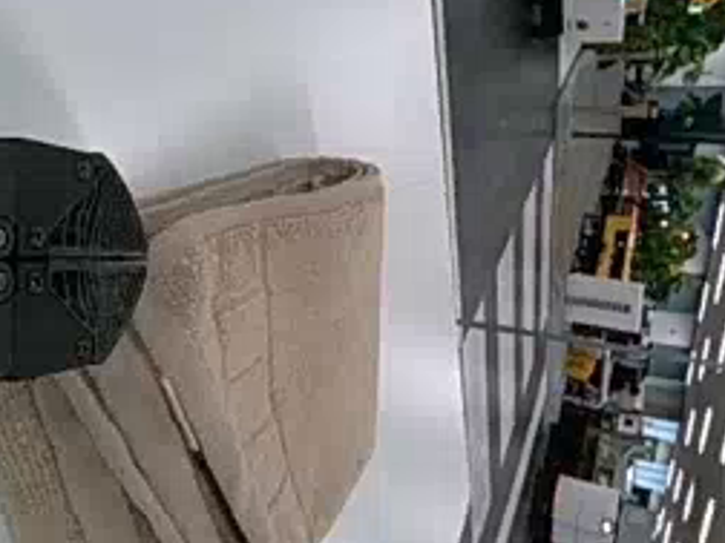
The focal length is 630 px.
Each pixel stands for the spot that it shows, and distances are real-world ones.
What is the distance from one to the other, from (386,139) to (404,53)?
0.220ft

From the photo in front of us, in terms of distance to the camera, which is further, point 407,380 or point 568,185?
point 568,185

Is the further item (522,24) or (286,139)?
(522,24)

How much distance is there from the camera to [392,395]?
0.526 meters

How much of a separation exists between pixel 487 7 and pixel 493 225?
58.49 inches

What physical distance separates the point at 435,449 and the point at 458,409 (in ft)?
0.230

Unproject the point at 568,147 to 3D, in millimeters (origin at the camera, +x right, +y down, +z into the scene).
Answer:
(2314, -1396, 7008)

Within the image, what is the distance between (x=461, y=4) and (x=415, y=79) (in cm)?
316.8

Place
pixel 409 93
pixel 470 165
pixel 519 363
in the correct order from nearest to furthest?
pixel 409 93, pixel 470 165, pixel 519 363

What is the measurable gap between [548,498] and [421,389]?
797.2 cm

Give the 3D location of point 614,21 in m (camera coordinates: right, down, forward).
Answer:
(1.813, -1.806, 4.453)

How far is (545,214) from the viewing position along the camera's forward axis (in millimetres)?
6339

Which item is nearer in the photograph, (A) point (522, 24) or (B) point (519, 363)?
(A) point (522, 24)

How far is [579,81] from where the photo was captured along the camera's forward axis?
7.164m

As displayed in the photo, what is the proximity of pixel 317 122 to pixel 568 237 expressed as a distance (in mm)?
7918

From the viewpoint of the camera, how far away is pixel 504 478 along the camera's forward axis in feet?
18.826

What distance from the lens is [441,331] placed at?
2.039 feet

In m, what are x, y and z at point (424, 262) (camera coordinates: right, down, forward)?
(0.054, -0.008, 0.548)

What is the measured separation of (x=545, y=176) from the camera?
20.076ft

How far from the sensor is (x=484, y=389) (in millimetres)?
4685

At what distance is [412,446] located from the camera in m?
0.591

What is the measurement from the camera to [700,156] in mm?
11332

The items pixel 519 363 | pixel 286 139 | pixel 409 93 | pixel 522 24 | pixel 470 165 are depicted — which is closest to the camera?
pixel 286 139
